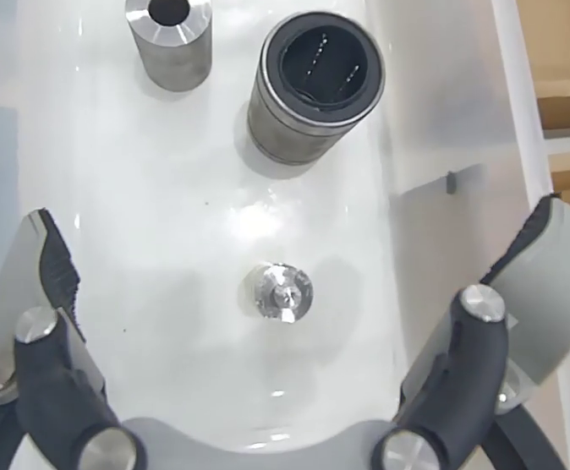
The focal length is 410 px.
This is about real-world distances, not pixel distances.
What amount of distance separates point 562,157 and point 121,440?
7.64 inches

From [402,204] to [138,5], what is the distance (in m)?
0.165

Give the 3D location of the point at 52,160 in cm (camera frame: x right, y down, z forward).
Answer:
(-12.3, -3.8, 20.4)

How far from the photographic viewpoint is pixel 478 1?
5.72 inches

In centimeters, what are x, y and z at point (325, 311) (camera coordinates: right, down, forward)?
(2.0, 4.1, 22.3)

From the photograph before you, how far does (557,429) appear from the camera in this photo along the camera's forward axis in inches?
5.35

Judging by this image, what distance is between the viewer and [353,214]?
0.746 feet

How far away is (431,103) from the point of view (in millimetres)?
185

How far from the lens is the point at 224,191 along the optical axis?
0.218 m

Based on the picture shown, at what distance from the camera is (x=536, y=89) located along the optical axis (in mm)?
177

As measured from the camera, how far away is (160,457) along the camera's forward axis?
62 mm

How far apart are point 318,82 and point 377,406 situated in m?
0.171

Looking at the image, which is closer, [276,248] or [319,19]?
[319,19]

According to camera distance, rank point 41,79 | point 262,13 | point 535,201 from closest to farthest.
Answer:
point 535,201
point 41,79
point 262,13

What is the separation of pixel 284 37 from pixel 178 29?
0.162 feet

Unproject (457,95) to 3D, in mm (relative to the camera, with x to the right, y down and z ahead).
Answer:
(72, -59, 165)

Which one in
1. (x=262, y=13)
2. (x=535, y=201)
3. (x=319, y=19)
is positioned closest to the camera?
(x=535, y=201)

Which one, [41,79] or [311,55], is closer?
[311,55]

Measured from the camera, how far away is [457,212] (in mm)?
177

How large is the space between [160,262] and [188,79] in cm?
9.7

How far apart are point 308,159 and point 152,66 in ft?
0.299

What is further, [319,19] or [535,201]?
[319,19]

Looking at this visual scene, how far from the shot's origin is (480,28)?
5.76 inches
